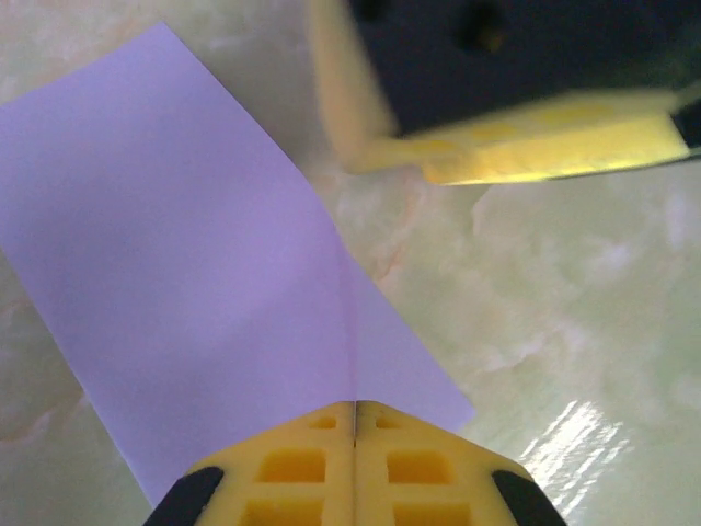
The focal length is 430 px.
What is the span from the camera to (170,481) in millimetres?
140

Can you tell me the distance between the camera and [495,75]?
5.0 centimetres

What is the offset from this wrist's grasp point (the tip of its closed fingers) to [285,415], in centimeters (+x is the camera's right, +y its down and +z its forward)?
(-2.3, 2.2, 5.1)

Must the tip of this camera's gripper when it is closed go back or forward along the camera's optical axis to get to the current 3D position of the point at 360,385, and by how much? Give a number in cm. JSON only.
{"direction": "forward", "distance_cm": 5.4}

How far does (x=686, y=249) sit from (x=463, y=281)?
8.7 centimetres

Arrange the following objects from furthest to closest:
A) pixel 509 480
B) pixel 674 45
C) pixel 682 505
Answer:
pixel 682 505
pixel 509 480
pixel 674 45

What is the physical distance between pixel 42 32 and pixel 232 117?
0.092 m

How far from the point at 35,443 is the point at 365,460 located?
13.5cm

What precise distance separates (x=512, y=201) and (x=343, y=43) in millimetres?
119

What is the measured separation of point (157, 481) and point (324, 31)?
0.143 metres

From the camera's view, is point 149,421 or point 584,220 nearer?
point 149,421

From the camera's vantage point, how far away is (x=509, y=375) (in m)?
0.150

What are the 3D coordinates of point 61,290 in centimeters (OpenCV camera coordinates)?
(-10.4, 1.0, 15.4)

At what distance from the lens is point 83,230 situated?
0.159 meters

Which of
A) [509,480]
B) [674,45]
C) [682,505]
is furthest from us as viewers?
[682,505]

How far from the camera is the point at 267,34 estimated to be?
182 mm

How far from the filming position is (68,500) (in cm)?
13.8

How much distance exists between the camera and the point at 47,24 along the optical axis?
0.181 meters

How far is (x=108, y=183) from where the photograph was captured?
163mm

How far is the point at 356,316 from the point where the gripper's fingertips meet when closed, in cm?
6.0

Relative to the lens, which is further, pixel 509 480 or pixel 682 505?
pixel 682 505

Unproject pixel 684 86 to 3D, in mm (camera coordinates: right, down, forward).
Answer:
(36, -19, 46)

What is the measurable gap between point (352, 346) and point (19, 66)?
0.582 ft

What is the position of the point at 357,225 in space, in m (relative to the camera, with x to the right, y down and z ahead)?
(0.003, -0.014, 0.162)

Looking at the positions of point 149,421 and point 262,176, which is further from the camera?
point 262,176

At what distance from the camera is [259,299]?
154 mm

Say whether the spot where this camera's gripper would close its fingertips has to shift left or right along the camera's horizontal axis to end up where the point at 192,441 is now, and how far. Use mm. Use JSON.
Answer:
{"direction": "left", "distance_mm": 54}
